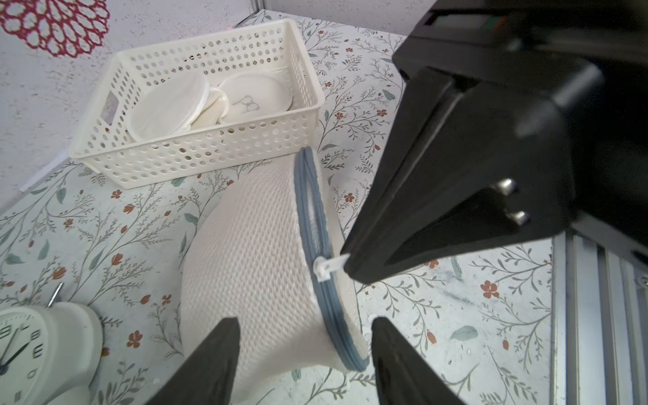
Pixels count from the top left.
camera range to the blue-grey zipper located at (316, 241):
4.6 inches
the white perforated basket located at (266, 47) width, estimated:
13.4 inches
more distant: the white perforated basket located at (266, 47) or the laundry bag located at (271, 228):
The white perforated basket
